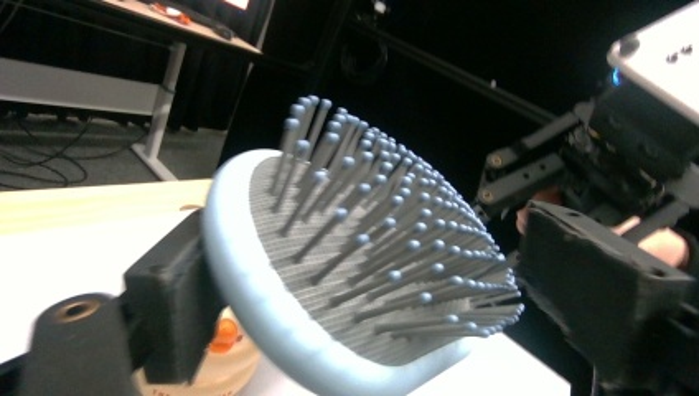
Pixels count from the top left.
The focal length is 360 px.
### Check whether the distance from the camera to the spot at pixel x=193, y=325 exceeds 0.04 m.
Yep.

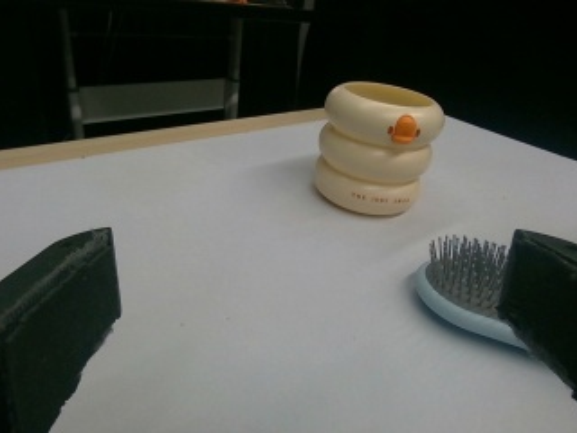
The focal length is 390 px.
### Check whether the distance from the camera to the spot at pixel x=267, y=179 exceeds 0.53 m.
Nope.

